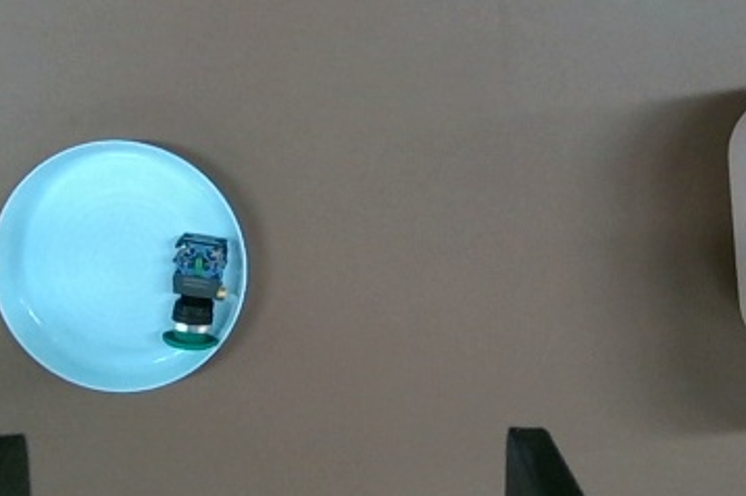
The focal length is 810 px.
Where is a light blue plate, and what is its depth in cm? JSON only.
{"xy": [88, 234], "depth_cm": 59.2}
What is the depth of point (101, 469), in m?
0.612
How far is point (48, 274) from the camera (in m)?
0.595
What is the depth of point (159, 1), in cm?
58.1
